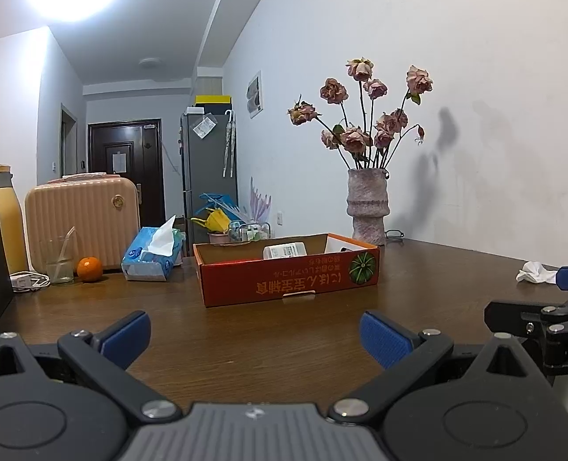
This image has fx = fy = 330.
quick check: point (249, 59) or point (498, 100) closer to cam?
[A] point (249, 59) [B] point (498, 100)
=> [B] point (498, 100)
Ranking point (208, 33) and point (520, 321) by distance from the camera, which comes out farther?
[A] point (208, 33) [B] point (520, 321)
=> [A] point (208, 33)
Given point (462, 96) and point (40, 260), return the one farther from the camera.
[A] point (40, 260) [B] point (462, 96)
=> [B] point (462, 96)
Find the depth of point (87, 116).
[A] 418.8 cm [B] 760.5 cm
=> [A] 418.8 cm
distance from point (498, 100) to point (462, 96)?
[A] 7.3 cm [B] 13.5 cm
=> [B] 13.5 cm
